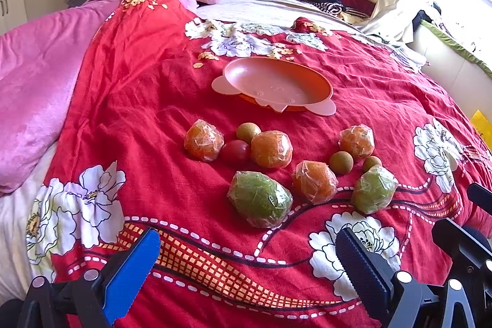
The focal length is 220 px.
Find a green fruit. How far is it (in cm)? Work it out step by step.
Position in the image: (260, 200)
Edges: (230, 186), (287, 214)
Size in the image = sqrt((287 - 230)**2 + (214 - 186)**2) = 64 px
Real size ~ 5.1 cm
Distance = focal length * real size / size in the image = 220 * 5.1 / 64 = 17.5 cm
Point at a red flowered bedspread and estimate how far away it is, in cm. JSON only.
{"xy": [235, 303], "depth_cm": 13.9}
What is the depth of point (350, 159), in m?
0.21
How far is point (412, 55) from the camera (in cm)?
104.3
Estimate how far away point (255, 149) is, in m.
0.20
